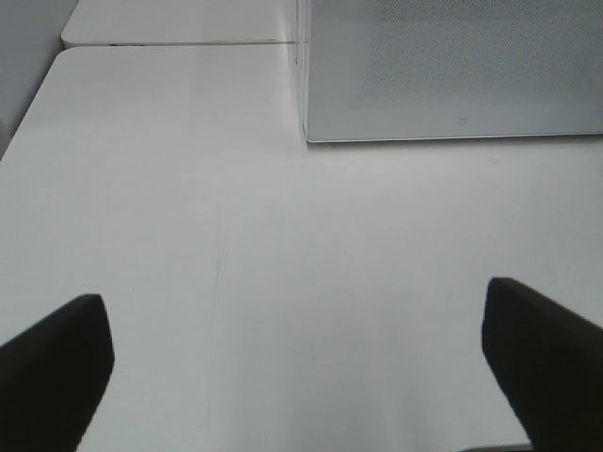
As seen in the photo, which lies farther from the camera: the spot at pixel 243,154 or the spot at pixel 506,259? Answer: the spot at pixel 243,154
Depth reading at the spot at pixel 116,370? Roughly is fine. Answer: around 37 centimetres
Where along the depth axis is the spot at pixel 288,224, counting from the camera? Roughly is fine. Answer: around 47 centimetres
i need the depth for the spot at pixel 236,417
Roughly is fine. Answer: around 35 centimetres
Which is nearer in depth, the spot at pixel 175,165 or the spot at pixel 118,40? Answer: the spot at pixel 175,165
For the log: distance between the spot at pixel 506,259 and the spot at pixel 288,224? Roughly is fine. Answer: around 21 centimetres
